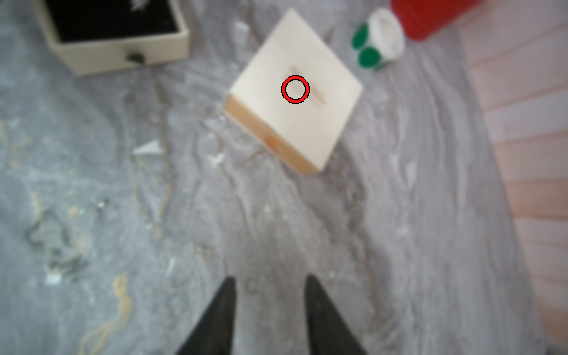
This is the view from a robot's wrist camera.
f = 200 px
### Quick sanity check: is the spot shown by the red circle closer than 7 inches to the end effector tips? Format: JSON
{"estimate": true}

